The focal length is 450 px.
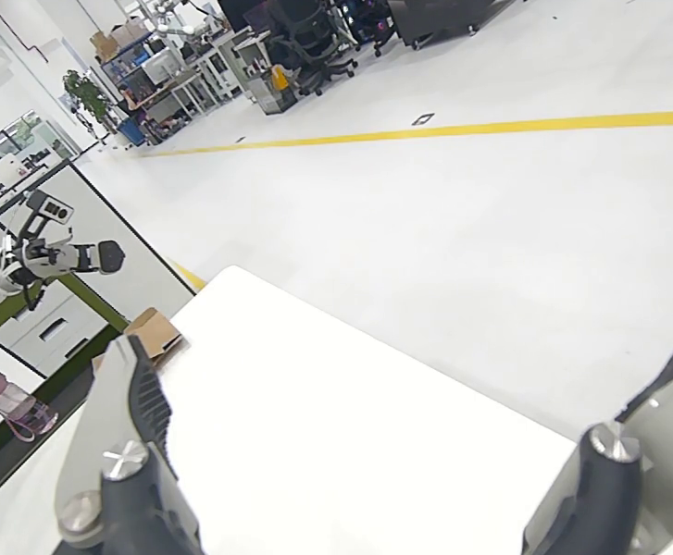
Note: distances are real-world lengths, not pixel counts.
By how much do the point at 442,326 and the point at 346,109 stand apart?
112.11 inches

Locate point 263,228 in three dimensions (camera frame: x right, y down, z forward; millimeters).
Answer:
(-440, -306, 2754)

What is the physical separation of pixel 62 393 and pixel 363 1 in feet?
14.759

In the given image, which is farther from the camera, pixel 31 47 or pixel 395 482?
pixel 31 47

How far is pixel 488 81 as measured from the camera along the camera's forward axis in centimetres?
276.0

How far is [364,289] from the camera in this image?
1.753 m

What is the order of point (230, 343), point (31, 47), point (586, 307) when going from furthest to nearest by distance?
point (31, 47)
point (586, 307)
point (230, 343)

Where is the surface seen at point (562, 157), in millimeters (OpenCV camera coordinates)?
(925, -505, 1738)

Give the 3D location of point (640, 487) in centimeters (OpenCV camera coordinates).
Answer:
(5.0, 3.5, 6.4)

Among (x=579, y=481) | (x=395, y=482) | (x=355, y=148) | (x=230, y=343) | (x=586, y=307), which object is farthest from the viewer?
(x=355, y=148)

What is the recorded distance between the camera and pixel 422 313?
148.0 centimetres

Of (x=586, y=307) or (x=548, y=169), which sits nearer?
(x=586, y=307)

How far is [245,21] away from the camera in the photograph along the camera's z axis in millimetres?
4305

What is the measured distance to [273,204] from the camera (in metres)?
2.977

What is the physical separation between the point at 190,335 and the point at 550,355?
87.0 cm

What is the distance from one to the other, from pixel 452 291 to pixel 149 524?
58.06 inches

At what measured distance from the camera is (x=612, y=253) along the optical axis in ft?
4.025

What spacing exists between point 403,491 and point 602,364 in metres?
0.850

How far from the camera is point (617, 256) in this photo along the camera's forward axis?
1.210 meters

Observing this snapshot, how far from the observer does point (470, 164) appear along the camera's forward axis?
6.858 feet

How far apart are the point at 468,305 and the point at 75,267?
1.067 meters

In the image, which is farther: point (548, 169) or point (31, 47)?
point (31, 47)

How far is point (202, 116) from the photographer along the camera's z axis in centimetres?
617.2
